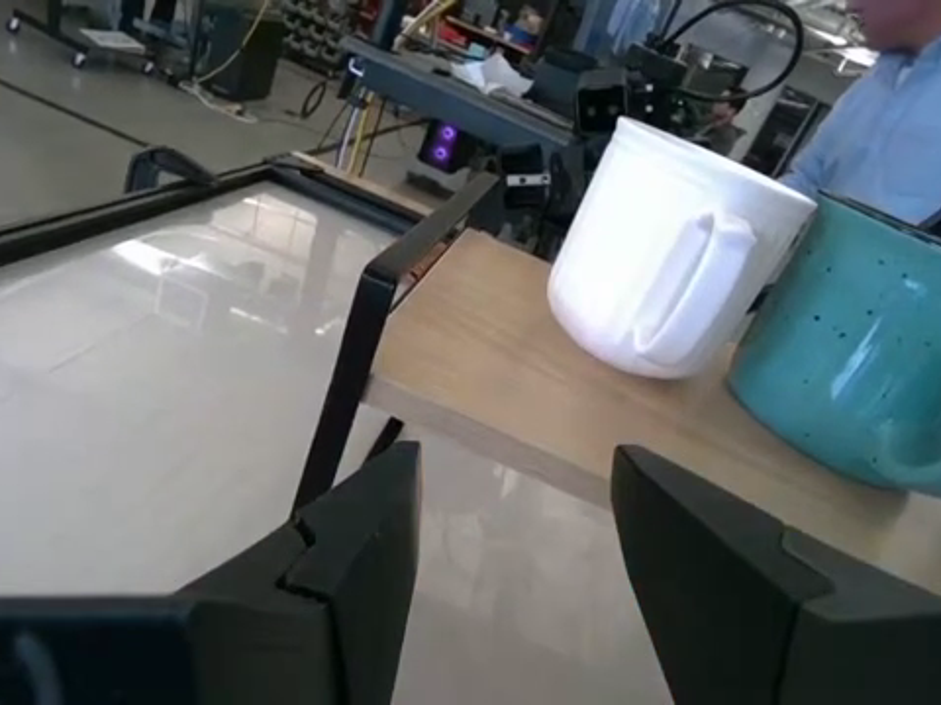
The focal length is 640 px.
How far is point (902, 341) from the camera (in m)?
0.235
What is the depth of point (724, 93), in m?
0.527
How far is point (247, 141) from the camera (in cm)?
286.0
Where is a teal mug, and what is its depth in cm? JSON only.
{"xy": [898, 371], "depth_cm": 23.9}
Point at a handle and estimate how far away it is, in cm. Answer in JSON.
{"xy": [712, 253], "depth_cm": 22.5}
